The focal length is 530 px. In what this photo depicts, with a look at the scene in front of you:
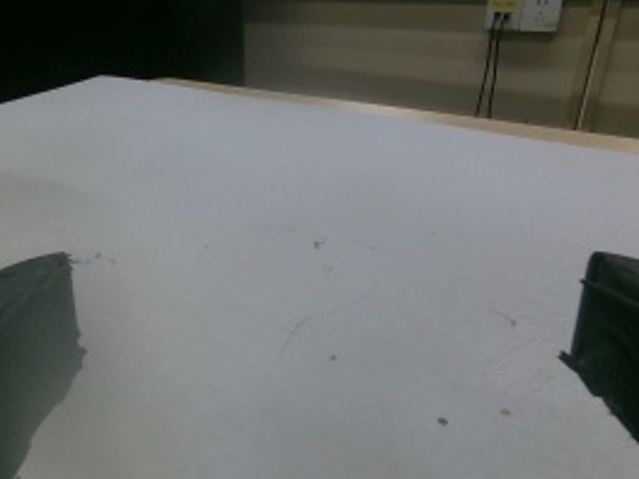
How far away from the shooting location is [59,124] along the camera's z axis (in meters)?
0.48

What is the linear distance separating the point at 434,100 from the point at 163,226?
138.2cm

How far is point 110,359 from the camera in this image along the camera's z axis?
0.21m

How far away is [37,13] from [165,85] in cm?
50.2

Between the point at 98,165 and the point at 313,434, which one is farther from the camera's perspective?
the point at 98,165

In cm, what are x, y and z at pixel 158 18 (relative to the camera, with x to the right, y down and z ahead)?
(-37.3, -51.4, 118.7)

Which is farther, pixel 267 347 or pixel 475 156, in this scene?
pixel 475 156

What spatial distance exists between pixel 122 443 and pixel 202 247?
12.7 centimetres

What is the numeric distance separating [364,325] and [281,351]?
0.123ft

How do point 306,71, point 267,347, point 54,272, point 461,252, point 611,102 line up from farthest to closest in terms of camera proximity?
point 306,71, point 611,102, point 461,252, point 267,347, point 54,272

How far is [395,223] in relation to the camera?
11.86 inches

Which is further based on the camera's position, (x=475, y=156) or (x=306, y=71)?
(x=306, y=71)

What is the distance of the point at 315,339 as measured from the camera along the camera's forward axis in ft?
0.71

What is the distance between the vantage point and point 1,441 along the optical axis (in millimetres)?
65

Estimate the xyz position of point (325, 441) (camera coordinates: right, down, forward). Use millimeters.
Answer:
(2, 66, 173)

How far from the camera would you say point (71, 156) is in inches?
15.99

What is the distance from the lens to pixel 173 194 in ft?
1.11

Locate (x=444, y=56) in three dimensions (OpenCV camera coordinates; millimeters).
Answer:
(344, -509, 1492)

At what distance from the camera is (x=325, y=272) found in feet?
0.85

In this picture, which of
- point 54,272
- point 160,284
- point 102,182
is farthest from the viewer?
point 102,182

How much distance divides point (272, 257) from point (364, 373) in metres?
0.09

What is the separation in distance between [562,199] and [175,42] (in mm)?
1147

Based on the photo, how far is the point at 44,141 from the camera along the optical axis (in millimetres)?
439
